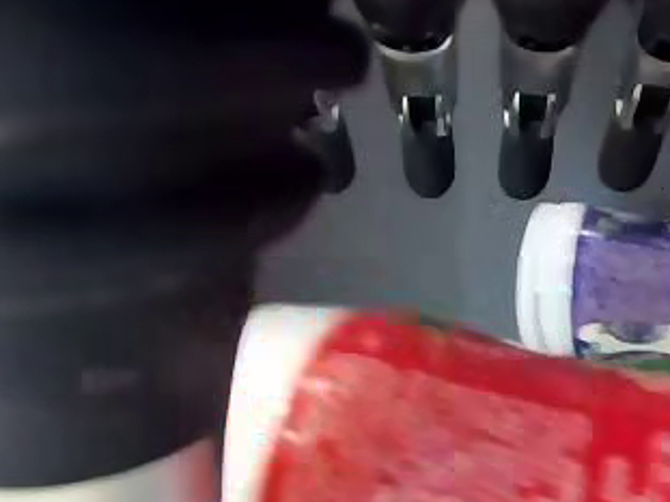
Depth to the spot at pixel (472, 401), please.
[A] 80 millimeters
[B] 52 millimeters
A
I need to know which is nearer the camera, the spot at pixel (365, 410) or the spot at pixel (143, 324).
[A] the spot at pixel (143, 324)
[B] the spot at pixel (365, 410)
A
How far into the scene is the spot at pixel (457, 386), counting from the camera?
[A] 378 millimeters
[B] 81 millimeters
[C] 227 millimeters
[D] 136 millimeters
B
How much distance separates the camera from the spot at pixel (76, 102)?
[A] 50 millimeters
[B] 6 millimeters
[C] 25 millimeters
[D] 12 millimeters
A
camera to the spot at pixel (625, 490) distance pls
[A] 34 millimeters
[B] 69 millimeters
B
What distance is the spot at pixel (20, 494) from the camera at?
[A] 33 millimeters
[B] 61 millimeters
B
